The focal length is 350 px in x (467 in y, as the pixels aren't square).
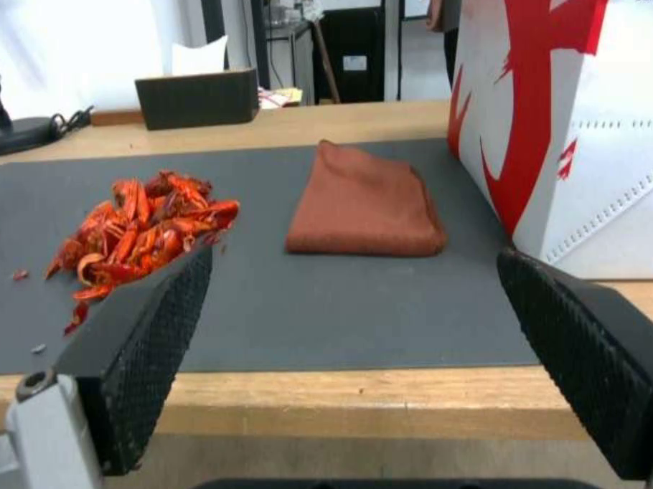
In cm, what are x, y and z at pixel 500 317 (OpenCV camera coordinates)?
(12.9, 4.1, 26.1)

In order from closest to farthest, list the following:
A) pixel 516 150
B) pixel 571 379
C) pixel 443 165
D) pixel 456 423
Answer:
1. pixel 571 379
2. pixel 456 423
3. pixel 516 150
4. pixel 443 165

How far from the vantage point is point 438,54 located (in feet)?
8.747

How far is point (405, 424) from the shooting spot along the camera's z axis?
0.717ft

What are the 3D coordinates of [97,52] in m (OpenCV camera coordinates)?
(-0.518, -0.327, 0.783)

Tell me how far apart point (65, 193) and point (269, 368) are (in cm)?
43.6

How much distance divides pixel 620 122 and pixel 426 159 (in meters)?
0.274

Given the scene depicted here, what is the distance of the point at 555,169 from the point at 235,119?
24.21 inches

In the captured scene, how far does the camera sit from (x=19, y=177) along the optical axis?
563 millimetres

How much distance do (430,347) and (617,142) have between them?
6.68 inches

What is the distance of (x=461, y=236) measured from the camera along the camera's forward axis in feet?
1.134

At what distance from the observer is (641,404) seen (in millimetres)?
71

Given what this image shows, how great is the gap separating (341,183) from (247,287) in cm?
15.2

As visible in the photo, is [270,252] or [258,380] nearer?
[258,380]

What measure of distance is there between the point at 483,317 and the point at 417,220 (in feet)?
0.343

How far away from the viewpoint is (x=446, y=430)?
21.8cm

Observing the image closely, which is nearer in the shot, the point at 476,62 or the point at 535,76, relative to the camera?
the point at 535,76

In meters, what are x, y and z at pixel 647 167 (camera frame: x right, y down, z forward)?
(0.228, -0.041, 0.249)

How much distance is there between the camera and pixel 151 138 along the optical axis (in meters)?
0.698

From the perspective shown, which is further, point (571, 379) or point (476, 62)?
point (476, 62)

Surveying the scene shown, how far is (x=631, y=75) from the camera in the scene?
0.231 meters

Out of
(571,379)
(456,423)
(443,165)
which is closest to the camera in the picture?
(571,379)

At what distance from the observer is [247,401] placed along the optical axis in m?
0.221
